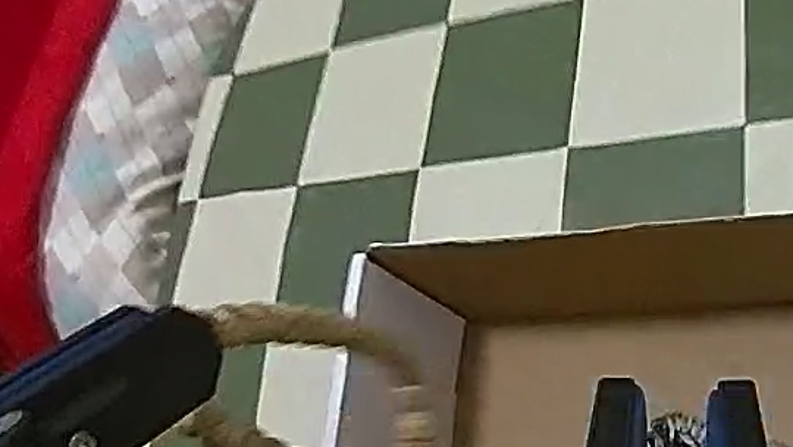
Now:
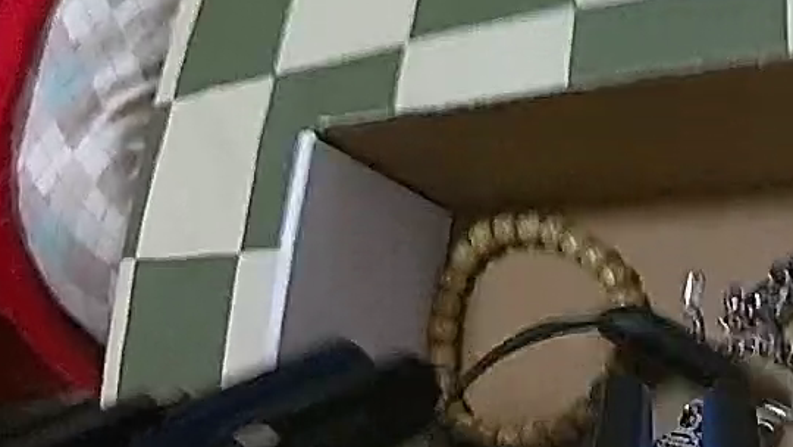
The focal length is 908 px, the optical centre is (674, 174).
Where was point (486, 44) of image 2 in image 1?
[491, 174]
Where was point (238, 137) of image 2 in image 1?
[263, 239]
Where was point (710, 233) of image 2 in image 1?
[679, 341]
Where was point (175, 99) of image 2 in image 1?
[200, 198]
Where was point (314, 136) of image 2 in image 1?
[363, 257]
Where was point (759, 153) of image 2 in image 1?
[721, 281]
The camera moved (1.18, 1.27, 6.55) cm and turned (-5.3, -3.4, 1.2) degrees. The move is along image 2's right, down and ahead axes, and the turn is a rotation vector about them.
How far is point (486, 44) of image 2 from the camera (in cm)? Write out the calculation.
Match in image 1: (491, 174)
Lens distortion: small
With the camera's turn undone = (491, 174) rotated by (5.3, 3.4, -1.2) degrees = (545, 93)
Shift in x = 545 - 486 = 59 px
Pixels from centre = 545 - 674 = -129 px
Depth = (focal length * move right - pixels from centre * move ahead) / shift = (908 * 1.18 - (-129) * 6.55) / 59 = (1071.44 - (-844.95)) / 59 = 1916.39 / 59 = 32.5 cm
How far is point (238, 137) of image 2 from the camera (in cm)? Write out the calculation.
Match in image 1: (263, 239)
Lens distortion: too large to triangulate
Depth: about 35.9 cm
